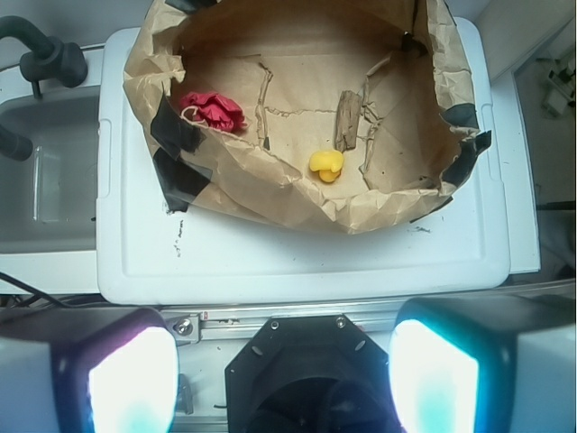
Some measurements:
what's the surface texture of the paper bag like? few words crumpled and creased
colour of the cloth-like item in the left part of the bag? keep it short red
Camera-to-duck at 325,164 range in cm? Approximately 28.2 cm
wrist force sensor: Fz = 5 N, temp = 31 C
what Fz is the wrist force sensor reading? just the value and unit 5 N
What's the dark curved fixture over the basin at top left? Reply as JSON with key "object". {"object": "faucet"}
